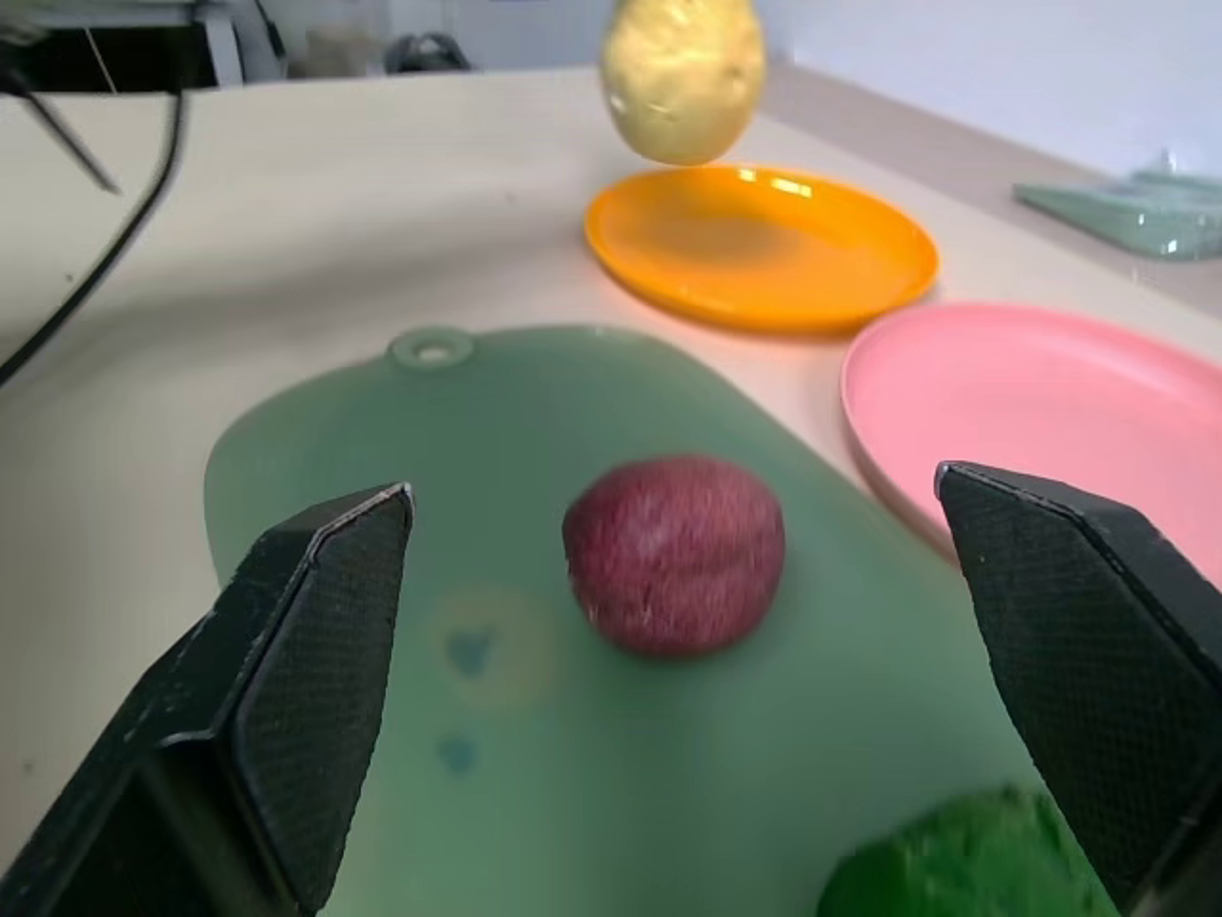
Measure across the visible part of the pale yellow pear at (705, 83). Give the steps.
Physical size ≈ 7.1 cm
Edges: (602, 83), (764, 83)
Apparent size = 764 - 602 = 162 px
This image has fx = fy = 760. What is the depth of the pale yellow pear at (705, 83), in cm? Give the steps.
Distance = focal length * physical size / apparent size = 760 * 7.1 / 162 = 33.3 cm
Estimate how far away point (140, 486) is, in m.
0.265
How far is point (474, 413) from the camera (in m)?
0.306
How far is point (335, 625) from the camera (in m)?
0.073
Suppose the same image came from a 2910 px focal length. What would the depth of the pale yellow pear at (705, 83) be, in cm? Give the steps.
Distance = focal length * physical size / apparent size = 2910 * 7.1 / 162 = 127.5 cm
